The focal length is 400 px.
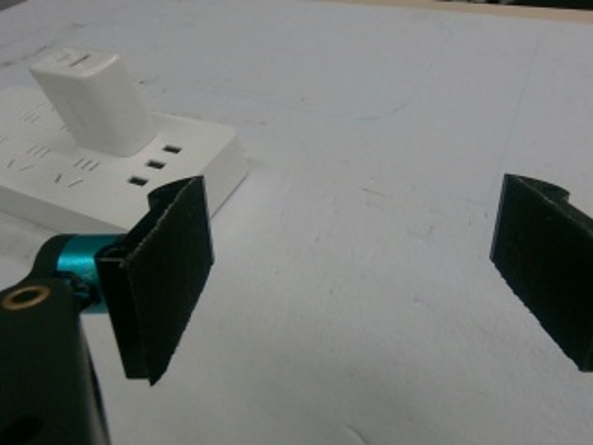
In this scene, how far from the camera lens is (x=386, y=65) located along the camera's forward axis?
32.4 cm

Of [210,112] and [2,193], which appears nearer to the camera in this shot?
[2,193]

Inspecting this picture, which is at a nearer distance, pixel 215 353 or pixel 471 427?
pixel 471 427

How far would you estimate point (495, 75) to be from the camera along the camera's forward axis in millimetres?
293

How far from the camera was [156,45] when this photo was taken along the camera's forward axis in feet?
1.37

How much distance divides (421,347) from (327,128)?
16.4cm

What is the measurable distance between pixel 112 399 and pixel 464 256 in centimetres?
16.5

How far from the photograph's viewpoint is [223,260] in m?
0.21

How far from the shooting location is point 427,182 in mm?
225

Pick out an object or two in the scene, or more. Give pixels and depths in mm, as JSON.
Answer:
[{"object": "strip", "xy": [75, 158], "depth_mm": 238}]

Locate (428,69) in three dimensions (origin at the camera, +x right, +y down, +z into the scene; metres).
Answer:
(0.105, -0.121, 0.312)

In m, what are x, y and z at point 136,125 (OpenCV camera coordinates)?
(-0.088, -0.054, 0.227)

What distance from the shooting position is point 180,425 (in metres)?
0.15

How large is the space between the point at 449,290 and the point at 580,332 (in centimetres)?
10.3

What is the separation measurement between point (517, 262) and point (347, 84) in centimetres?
24.6

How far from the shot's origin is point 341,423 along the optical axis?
0.480 feet

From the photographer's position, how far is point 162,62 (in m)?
0.39

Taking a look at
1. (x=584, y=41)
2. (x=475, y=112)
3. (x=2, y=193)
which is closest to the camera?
(x=2, y=193)
